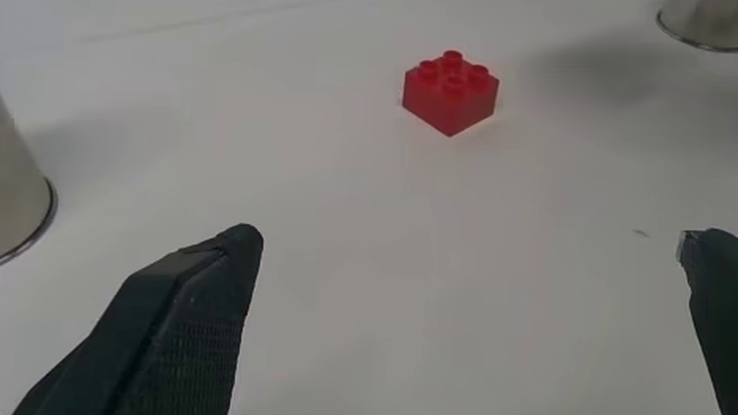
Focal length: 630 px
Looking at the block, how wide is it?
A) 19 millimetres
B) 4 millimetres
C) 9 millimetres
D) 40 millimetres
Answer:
D
